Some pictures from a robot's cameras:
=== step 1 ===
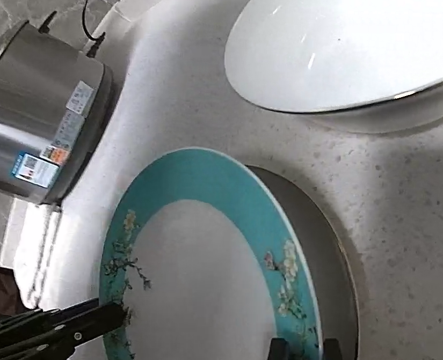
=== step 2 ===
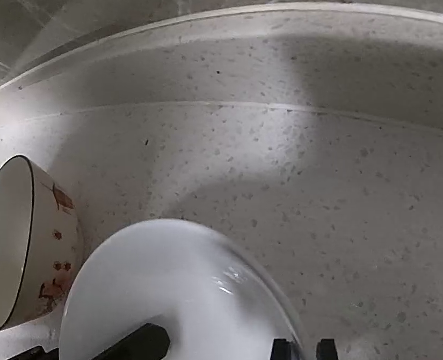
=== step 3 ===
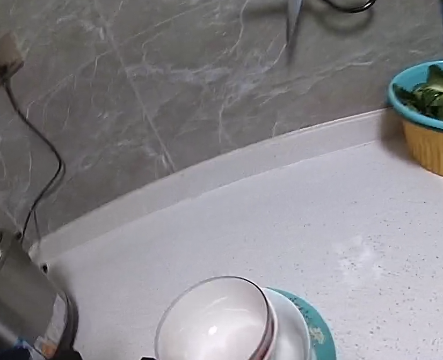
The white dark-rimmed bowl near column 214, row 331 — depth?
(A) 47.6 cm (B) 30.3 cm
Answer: (B) 30.3 cm
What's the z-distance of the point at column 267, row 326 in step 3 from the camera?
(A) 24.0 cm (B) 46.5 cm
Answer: (A) 24.0 cm
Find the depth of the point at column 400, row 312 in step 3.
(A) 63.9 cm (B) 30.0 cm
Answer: (B) 30.0 cm
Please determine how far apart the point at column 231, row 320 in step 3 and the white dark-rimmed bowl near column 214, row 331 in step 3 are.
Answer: 2.2 cm.
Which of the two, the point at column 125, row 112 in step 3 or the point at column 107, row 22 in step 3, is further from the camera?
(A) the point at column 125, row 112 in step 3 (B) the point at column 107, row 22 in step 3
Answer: (A) the point at column 125, row 112 in step 3
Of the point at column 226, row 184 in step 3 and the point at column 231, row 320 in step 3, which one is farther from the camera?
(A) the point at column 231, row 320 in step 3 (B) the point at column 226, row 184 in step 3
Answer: (B) the point at column 226, row 184 in step 3
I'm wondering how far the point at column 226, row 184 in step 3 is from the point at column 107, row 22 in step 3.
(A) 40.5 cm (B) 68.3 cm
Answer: (A) 40.5 cm
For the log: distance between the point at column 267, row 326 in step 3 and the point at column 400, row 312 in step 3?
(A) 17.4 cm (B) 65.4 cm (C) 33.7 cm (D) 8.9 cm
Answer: (A) 17.4 cm
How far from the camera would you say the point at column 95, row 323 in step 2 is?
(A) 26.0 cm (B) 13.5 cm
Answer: (B) 13.5 cm
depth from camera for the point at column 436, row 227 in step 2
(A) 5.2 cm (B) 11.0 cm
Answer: (B) 11.0 cm
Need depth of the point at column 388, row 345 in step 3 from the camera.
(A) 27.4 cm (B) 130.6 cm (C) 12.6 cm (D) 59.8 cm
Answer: (A) 27.4 cm
